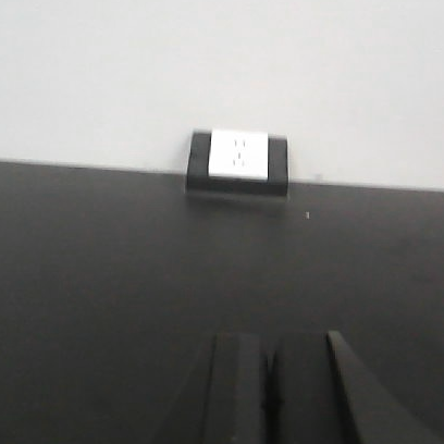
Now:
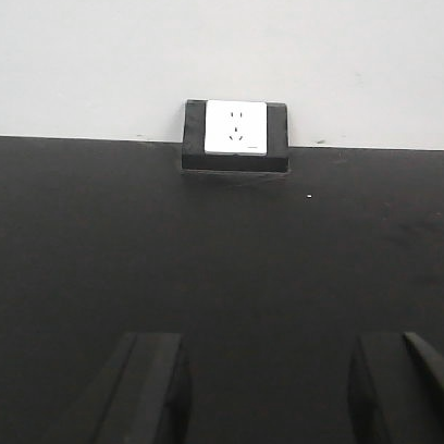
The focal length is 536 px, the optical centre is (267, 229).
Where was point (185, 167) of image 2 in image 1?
[189, 188]
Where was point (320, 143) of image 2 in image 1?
[318, 176]
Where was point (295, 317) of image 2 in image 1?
[297, 302]
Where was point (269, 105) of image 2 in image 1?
[270, 137]
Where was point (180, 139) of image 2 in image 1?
[184, 167]
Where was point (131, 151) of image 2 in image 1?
[136, 177]
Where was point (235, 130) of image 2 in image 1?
[238, 155]
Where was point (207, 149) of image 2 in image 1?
[211, 172]
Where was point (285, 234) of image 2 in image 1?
[286, 242]
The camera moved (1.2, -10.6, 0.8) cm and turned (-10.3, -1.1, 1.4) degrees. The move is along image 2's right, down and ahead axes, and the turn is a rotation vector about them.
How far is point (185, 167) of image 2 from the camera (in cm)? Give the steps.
Match in image 1: (189, 188)
Lens distortion: small
Without the rotation = (189, 188) rotated by (10.3, 1.1, -1.4) degrees = (195, 91)
Disparity in y = 91 - 167 = -76 px
Pixels from centre = 91 - 229 = -138 px
Depth = (focal length * move down - pixels from centre * move ahead) / disparity = (536 * (-10.6) - (-138) * 0.8) / (-76) = (-5681.6 - (-110.4)) / (-76) = -5571.2 / (-76) = 73.3 cm
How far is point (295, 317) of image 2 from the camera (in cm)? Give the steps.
Match in image 1: (297, 302)
Lens distortion: small
Without the rotation = (297, 302) rotated by (10.3, 1.1, -1.4) degrees = (308, 204)
Disparity in y = 204 - 317 = -113 px
Pixels from centre = 204 - 229 = -25 px
Depth = (focal length * move down - pixels from centre * move ahead) / disparity = (536 * (-10.6) - (-25) * 0.8) / (-113) = (-5681.6 - (-20)) / (-113) = -5661.6 / (-113) = 50.1 cm
